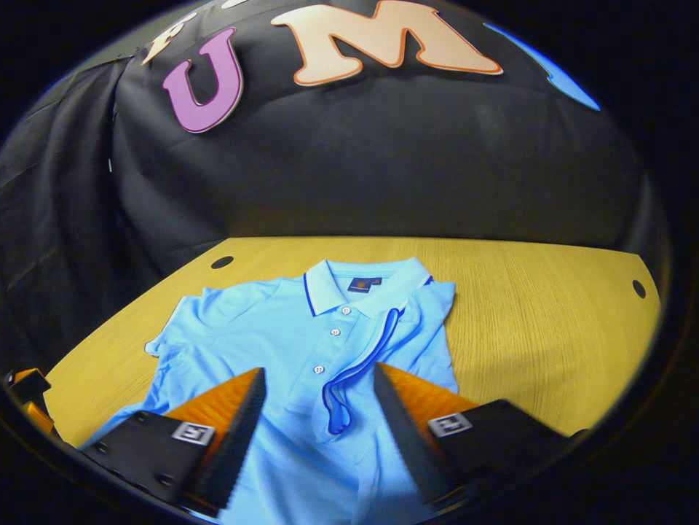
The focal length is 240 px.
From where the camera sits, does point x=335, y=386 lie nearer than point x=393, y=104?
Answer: yes
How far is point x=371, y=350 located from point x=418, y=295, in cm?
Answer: 8.6
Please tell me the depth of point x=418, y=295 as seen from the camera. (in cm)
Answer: 23.6
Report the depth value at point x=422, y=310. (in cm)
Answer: 21.7
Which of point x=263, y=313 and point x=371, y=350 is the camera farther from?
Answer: point x=263, y=313
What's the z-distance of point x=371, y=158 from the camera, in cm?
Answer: 33.6
